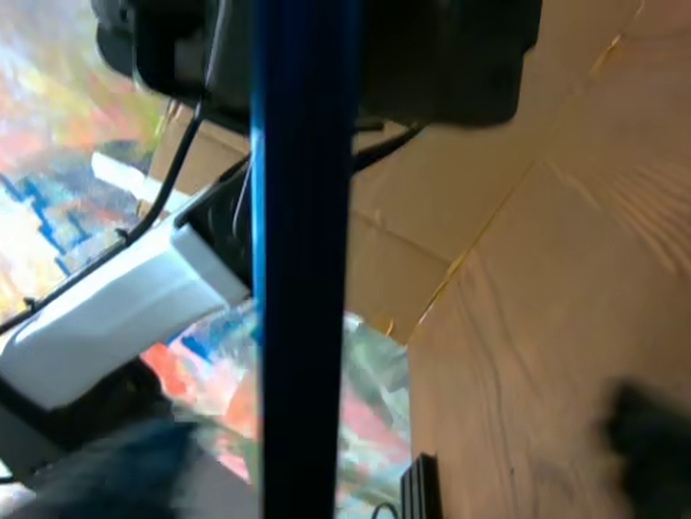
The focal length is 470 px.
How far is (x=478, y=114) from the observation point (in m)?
0.107

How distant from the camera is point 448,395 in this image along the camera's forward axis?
0.686 m

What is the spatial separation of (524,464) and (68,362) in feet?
1.344

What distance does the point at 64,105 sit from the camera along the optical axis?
34.67 inches

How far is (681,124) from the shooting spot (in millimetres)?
465

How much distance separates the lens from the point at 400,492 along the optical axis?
0.634 meters

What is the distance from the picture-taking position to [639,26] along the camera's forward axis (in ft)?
2.138

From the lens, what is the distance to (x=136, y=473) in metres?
0.080

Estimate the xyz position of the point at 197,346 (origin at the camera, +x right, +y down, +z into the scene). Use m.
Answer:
(-0.326, 0.194, 1.065)

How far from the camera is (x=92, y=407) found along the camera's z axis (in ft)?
1.087

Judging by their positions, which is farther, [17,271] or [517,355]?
[17,271]

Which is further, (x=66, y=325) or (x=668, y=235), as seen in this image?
(x=668, y=235)

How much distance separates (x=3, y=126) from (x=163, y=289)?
89.2cm

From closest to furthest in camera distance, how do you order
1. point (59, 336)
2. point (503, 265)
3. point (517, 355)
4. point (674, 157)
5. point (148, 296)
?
point (148, 296) < point (59, 336) < point (674, 157) < point (517, 355) < point (503, 265)

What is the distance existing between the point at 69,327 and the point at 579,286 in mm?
476

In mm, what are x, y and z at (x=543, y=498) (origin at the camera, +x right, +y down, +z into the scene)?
(180, 216, 411)

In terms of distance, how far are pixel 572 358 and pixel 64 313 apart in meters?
0.437

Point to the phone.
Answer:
(303, 260)
